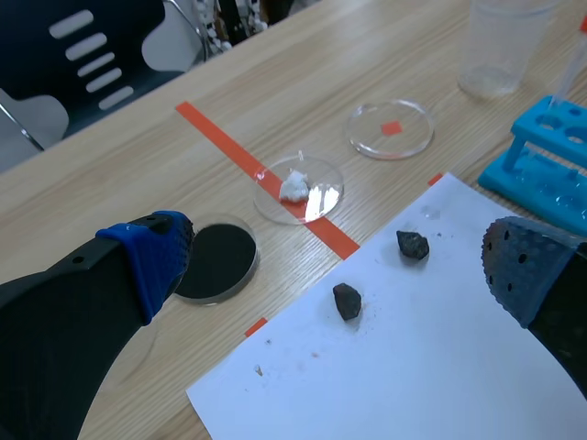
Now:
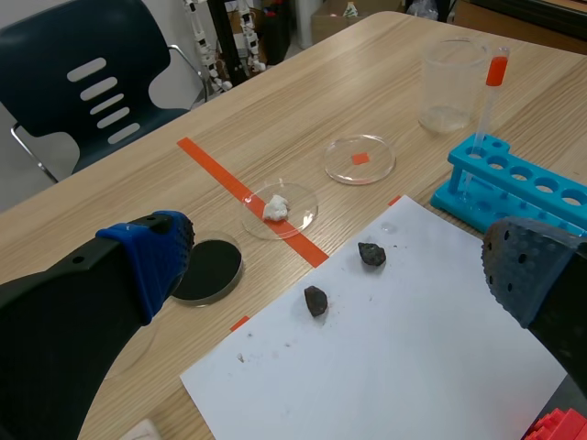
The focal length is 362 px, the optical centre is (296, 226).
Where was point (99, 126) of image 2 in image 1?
[88, 89]
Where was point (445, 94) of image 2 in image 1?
[496, 51]
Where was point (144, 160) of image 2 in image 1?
[138, 128]
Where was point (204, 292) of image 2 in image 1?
[212, 289]
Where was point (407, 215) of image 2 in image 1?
[452, 197]
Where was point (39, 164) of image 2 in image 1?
[23, 131]
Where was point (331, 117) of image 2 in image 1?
[354, 79]
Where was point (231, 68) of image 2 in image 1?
[231, 27]
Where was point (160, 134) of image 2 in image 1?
[156, 97]
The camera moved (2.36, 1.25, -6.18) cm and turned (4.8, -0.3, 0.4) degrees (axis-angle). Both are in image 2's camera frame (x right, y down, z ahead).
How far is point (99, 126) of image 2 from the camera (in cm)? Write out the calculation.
Same point in image 1: (88, 89)
Lens distortion: small
Corrected for the turn = (88, 89) rotated by (-4.8, 0.3, -0.4) degrees = (95, 124)
Parallax in x = 95 - 99 = -4 px, too small to triangulate
Depth by eye ≈ 110.3 cm
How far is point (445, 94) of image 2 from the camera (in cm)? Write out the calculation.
Same point in image 1: (496, 51)
Lens distortion: small
Corrected for the turn = (496, 51) rotated by (-4.8, 0.3, -0.4) degrees = (490, 85)
Parallax in x = 490 - 445 = 45 px
Pixels from centre = 490 - 296 = 194 px
Depth = (focal length · move right - pixels from centre · move ahead) / parallax = (362 · 2.36 - 194 · (-6.18)) / 45 = (854.32 - (-1198.92)) / 45 = 2053.24 / 45 = 45.6 cm
